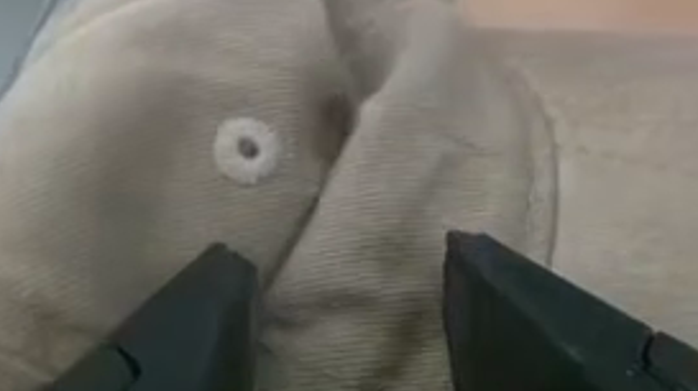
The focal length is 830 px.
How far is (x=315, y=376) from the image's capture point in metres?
0.114

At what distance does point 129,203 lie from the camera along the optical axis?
0.114 m

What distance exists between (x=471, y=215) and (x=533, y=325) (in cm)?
4.6

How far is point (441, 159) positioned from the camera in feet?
0.417

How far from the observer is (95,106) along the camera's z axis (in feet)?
0.375

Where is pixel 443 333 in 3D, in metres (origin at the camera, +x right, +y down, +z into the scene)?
(0.012, 0.017, 0.109)

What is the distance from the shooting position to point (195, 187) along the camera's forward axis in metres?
0.117

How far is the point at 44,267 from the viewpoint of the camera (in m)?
0.109

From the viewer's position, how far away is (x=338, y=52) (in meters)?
0.129

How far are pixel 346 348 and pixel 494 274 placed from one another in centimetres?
2.9

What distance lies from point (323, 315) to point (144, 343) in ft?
0.143

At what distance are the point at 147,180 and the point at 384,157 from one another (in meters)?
0.035

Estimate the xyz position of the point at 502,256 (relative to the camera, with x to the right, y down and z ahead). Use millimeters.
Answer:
(17, 7, 99)

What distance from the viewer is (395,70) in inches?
5.13

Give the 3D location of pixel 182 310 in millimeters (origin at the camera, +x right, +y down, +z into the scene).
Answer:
(-17, 11, 82)

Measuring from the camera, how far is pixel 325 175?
12.4cm

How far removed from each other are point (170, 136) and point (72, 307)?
2.7 cm
